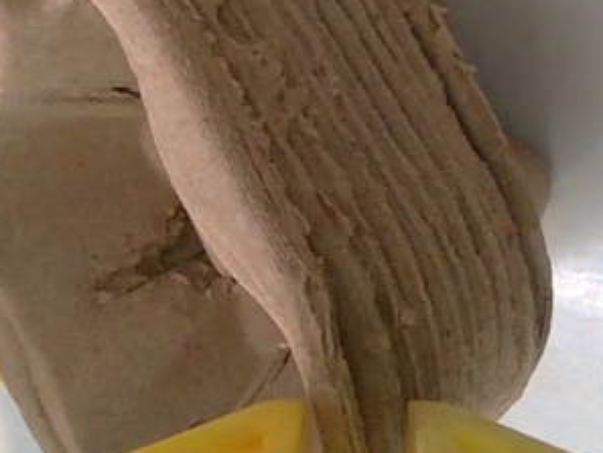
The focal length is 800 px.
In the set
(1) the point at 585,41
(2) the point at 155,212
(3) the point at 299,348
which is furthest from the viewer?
(2) the point at 155,212

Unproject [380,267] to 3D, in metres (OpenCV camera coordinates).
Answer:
(0.009, 0.005, 0.094)

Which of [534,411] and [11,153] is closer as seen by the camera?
[11,153]

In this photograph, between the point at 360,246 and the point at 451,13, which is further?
the point at 451,13

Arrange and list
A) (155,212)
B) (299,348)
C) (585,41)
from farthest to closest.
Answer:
1. (155,212)
2. (585,41)
3. (299,348)

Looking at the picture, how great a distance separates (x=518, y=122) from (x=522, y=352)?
0.06 meters

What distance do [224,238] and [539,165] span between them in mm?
85

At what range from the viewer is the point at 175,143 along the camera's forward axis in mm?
94

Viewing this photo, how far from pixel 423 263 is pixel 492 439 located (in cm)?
2.6

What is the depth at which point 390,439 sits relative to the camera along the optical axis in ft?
0.31

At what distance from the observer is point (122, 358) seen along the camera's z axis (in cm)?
15.9

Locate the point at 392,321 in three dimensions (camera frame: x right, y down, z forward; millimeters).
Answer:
(11, 11, 95)

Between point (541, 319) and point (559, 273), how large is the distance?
0.178 feet

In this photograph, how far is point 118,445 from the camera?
15.5cm

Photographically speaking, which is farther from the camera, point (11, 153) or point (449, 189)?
point (11, 153)

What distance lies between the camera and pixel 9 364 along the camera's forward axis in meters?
0.15

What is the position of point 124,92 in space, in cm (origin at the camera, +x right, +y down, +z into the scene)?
(-3.5, -2.7, 16.0)

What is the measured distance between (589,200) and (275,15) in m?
0.09

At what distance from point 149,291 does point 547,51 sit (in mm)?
91

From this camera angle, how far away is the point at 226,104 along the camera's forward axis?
9.0 cm

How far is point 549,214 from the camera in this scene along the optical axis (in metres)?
0.16

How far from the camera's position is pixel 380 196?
0.319ft

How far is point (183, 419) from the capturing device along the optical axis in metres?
0.16
